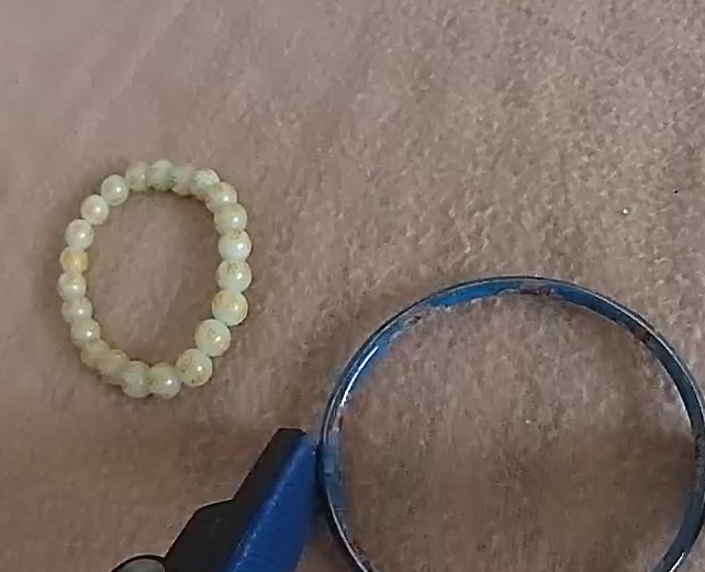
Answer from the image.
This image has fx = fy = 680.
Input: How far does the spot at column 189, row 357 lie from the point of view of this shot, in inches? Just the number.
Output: 5.5
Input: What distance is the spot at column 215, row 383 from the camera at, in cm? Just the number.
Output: 13.9
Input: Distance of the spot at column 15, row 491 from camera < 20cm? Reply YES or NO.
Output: YES
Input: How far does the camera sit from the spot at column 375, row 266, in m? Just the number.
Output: 0.143
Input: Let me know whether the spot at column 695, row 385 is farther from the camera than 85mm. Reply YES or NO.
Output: YES
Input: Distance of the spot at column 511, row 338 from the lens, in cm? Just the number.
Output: 12.7
